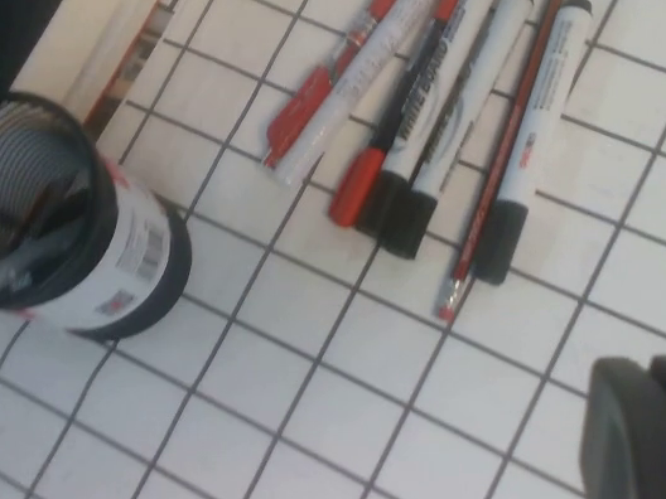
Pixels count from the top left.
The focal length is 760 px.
Depth reading at the spot at 561,289 in centimeters? Digits only.
Answer:
34.4
Could you estimate how far the spot at 463,237 is from the camera in centimeters? Digits only.
Answer:
35.9
Need depth of the spot at 239,91 from the camera. Use centimeters. Digits only.
Answer:
40.3
Is the spot at 390,83 nearer to the camera than the spot at 22,267, or the other way round?
Answer:
spot at 22,267
Tell me how far it is between the spot at 149,61 and the spot at 390,83. Use centimeters. Digits only.
Answer:
13.3
Estimate depth: the spot at 149,61. Use centimeters. Digits only.
Answer:
41.9
